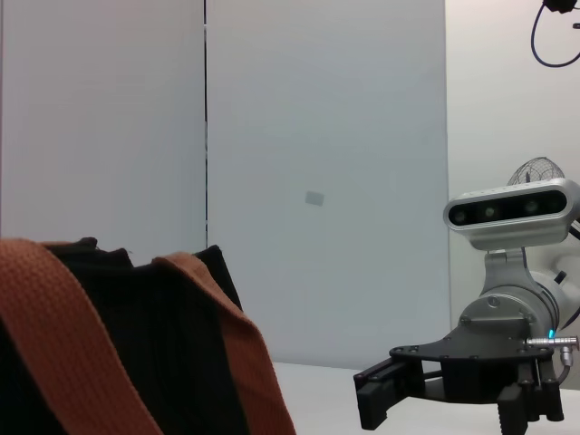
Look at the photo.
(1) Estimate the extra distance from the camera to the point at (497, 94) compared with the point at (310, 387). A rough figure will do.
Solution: by 134 cm
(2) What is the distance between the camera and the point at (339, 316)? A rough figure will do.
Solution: 85 cm, roughly.
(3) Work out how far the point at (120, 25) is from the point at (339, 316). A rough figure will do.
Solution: Approximately 52 cm.
